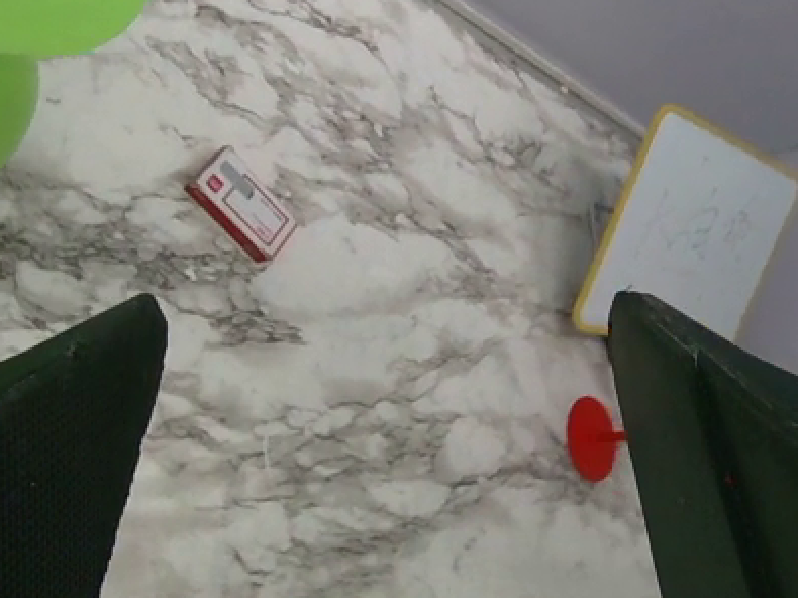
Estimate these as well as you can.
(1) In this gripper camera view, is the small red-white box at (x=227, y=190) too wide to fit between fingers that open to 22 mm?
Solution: yes
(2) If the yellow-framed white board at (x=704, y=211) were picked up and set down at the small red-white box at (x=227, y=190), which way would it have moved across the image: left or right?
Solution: left
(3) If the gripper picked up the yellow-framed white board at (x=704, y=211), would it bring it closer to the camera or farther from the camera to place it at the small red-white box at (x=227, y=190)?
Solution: closer
